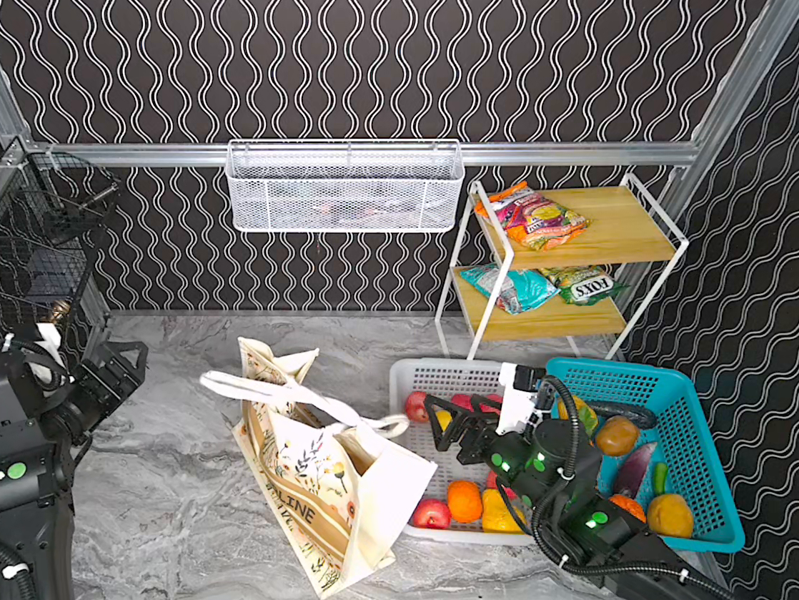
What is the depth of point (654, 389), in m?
1.01
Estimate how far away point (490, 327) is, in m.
0.94
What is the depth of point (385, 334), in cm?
119.3
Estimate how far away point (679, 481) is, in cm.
93.2
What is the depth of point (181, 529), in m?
0.91
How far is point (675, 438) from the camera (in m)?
0.96
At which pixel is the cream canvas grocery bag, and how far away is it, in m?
(339, 504), 0.746 m
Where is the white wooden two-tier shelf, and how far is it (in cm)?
(525, 279), 101.7 cm
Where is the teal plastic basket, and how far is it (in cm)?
(667, 395), 101.1 cm
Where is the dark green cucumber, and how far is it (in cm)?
(644, 420), 100.4 cm
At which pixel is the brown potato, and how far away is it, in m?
(616, 436), 0.966 m
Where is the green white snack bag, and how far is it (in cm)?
(580, 286), 101.7 cm
